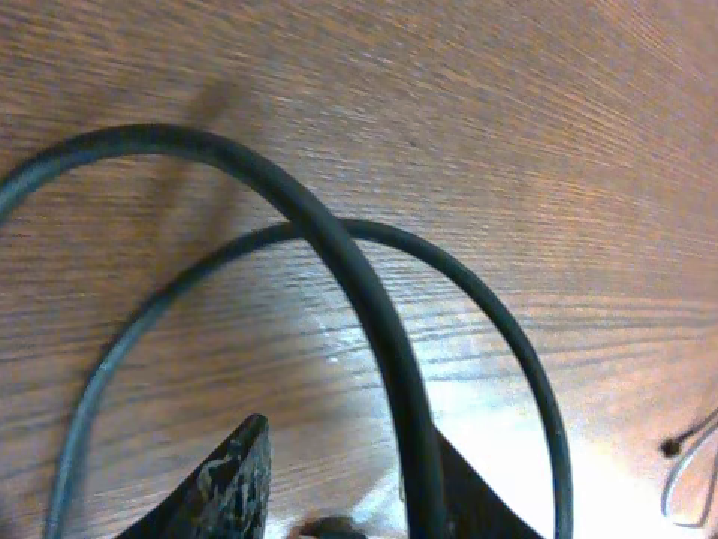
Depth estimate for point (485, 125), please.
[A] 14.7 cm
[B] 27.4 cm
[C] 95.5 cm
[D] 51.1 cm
[A]
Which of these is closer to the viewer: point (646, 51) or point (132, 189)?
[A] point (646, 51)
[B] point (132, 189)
[B]
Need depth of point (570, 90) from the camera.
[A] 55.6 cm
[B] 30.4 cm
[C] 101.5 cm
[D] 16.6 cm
[D]
